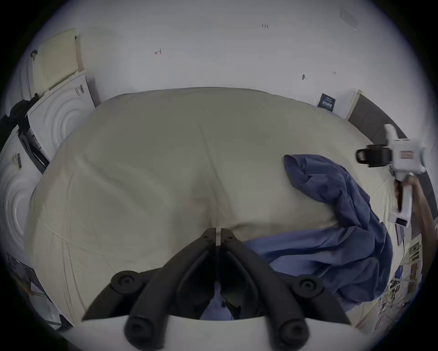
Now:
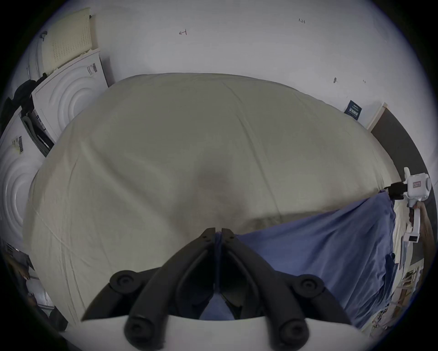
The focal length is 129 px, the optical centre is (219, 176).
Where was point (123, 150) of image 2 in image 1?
[111, 160]
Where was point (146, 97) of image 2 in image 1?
[128, 115]
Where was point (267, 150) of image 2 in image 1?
[221, 147]
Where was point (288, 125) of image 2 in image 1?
[246, 125]
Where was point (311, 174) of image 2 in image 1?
[262, 162]
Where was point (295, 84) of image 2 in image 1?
[265, 88]
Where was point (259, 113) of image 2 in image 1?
[220, 118]
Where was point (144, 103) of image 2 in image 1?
[127, 121]
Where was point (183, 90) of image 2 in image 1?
[159, 107]
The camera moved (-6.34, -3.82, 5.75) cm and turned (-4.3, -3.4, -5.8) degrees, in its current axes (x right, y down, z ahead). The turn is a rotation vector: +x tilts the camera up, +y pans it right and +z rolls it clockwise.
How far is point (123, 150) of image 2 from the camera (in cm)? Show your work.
Match in image 1: (111, 160)
Lens distortion: too large to triangulate
Depth ≈ 21.5 cm
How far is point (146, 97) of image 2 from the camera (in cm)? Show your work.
Match in image 1: (128, 115)
Lens distortion: too large to triangulate
Depth ≈ 35.6 cm
